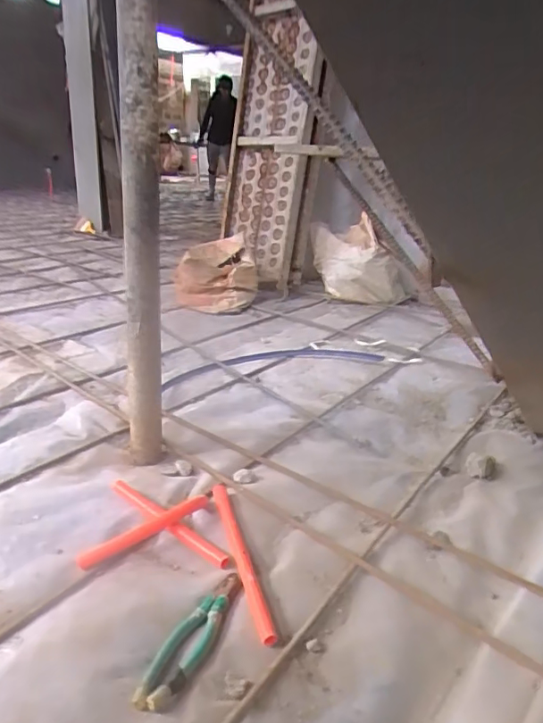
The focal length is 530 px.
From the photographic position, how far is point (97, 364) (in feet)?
5.08

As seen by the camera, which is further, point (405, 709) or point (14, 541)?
point (14, 541)

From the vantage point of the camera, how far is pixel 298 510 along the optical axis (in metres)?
0.93

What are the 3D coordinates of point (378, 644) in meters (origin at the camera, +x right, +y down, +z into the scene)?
(0.137, 0.365, 0.676)

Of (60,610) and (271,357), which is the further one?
(271,357)

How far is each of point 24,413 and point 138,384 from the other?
0.37 metres

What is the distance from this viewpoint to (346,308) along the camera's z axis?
2414 millimetres

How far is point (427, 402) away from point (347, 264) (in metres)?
1.16

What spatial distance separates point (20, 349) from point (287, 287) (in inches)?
50.58

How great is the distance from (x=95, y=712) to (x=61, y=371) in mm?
1044

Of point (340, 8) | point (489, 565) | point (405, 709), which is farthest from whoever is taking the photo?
point (489, 565)

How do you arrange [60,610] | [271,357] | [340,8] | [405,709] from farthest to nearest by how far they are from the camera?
[271,357] → [60,610] → [405,709] → [340,8]

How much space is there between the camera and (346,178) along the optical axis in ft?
7.09

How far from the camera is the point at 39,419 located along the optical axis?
1.20 m

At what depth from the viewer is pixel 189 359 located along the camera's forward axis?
63.36 inches

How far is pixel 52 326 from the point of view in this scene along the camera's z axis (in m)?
1.92

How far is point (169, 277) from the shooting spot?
264.9 centimetres

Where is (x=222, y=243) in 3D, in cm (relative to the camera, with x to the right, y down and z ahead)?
(-21.6, -52.6, 233.3)

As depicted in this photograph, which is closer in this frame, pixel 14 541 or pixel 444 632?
pixel 444 632

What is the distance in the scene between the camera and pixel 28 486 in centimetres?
95.6

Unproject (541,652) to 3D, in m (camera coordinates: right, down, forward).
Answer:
(0.340, 0.367, 0.662)

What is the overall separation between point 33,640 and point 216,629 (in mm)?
227

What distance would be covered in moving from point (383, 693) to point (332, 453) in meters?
0.53
